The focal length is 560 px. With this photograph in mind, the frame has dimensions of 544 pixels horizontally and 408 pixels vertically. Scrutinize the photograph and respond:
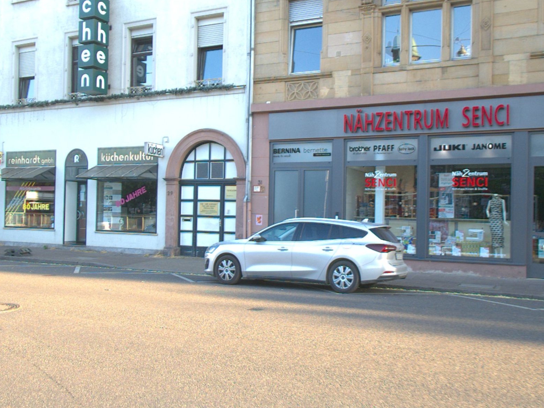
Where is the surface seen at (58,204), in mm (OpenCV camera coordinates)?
(-7907, 10, 21051)

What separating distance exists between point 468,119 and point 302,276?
6315 millimetres

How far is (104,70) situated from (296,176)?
7940 millimetres

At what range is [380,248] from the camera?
438 inches

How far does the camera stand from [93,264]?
16.9m

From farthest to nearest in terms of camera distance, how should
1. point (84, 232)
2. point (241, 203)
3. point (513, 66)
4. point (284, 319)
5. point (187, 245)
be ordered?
1. point (84, 232)
2. point (187, 245)
3. point (241, 203)
4. point (513, 66)
5. point (284, 319)

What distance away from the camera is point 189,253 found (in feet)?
60.9

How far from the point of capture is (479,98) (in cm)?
1441

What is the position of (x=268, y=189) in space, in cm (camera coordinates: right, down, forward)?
(-12, -41, 1715)

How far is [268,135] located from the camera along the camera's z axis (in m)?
17.2

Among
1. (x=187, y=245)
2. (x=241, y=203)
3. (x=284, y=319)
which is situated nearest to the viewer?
(x=284, y=319)

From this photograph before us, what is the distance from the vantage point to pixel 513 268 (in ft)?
45.8

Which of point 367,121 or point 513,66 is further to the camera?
point 367,121

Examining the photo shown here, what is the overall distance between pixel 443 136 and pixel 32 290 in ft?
34.6

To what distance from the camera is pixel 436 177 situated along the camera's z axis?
18127mm

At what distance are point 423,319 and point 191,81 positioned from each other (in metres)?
12.7

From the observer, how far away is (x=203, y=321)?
7.75 m

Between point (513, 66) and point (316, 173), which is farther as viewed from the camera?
point (316, 173)

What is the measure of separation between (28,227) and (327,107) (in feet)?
42.7

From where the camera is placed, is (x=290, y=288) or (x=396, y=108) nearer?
(x=290, y=288)

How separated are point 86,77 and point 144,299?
11735 millimetres

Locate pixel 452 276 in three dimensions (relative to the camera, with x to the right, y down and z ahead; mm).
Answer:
(4573, 1734, 14124)

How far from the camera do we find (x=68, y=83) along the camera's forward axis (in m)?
21.1
